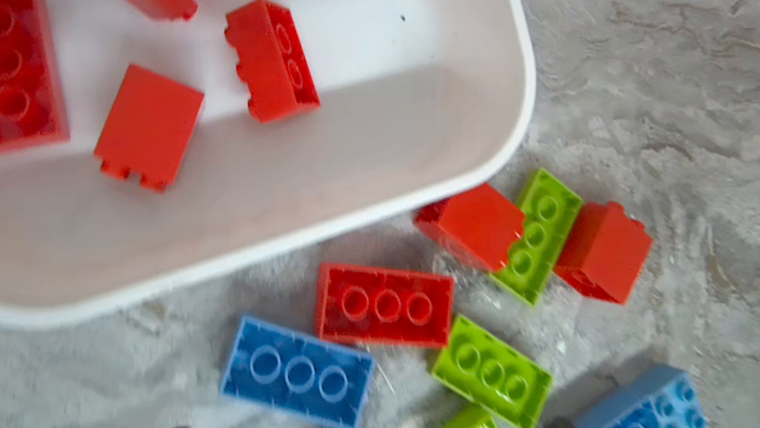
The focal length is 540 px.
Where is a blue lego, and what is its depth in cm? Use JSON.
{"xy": [296, 373], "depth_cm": 24.4}
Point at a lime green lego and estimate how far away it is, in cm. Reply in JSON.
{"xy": [478, 366], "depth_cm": 27.9}
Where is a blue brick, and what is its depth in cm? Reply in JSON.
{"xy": [644, 420], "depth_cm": 29.7}
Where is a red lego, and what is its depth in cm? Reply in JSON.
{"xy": [1, 31], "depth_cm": 21.6}
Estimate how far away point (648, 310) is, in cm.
32.4
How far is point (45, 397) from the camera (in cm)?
23.0
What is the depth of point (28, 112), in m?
0.217
